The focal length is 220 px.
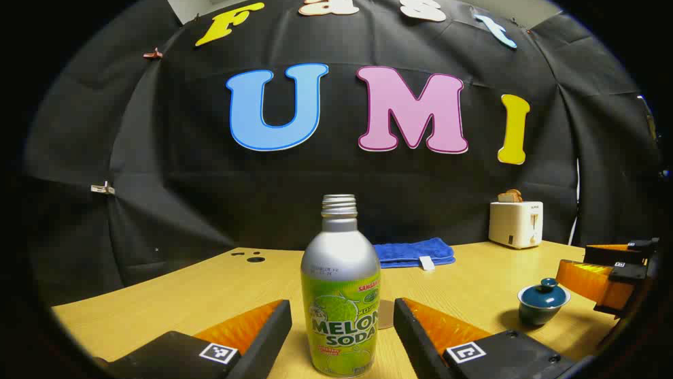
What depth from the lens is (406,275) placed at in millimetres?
427

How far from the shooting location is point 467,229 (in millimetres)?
618

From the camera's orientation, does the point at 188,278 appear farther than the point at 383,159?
No

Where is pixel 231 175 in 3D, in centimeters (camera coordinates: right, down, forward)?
(-31.0, -5.1, 59.0)

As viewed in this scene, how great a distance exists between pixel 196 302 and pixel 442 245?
0.639 metres

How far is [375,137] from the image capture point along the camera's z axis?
0.565 metres

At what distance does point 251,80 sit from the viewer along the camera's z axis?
0.545 metres

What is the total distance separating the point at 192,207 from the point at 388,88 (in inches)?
28.68

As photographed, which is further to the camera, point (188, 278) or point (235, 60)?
point (235, 60)

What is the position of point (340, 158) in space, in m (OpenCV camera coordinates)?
(0.012, -0.094, 0.583)

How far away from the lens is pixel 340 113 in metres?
0.563

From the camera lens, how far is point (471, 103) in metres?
0.562

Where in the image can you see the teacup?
(543, 300)

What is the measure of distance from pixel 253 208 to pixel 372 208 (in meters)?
0.347

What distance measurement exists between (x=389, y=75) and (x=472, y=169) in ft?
1.343

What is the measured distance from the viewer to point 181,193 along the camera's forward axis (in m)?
0.583

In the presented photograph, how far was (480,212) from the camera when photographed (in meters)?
0.612
